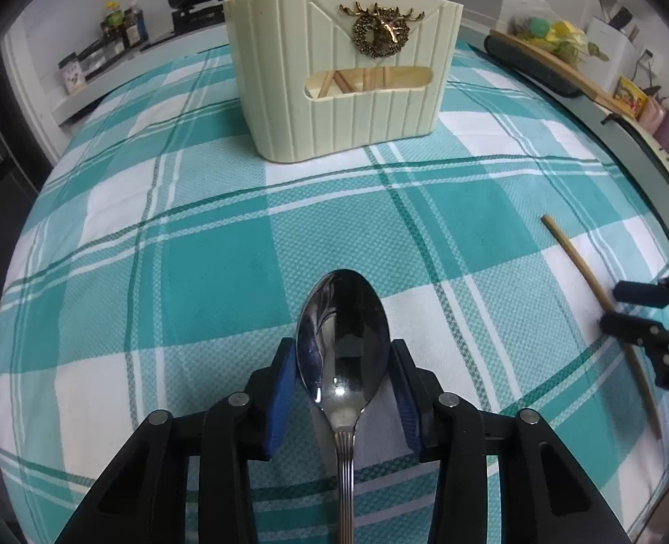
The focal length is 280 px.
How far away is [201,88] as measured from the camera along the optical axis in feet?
0.92

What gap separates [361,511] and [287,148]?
0.21 meters

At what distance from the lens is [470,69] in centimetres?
33.1

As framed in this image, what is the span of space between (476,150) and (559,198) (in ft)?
0.28

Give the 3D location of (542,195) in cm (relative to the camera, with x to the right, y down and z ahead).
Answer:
(17.3, -6.5, 17.8)

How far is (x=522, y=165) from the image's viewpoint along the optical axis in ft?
0.64

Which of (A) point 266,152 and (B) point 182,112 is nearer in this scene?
(A) point 266,152

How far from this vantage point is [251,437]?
0.07m

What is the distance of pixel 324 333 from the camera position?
0.11 metres

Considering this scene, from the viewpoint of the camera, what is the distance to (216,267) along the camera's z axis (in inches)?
5.62

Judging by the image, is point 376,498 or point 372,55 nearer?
point 376,498

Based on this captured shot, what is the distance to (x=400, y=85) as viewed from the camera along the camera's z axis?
0.16 meters

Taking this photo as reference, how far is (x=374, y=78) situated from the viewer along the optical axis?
146 mm

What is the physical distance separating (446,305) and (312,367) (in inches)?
2.90

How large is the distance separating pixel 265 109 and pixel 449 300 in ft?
0.51

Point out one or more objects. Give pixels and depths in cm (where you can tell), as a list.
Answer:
- cream utensil holder (343, 64): 13.1 cm
- teal checked tablecloth (208, 258): 14.6 cm
- steel spoon (343, 339): 10.7 cm
- chopstick (587, 275)

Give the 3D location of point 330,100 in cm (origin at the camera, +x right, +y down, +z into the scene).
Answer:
(-0.3, -10.8, 15.1)
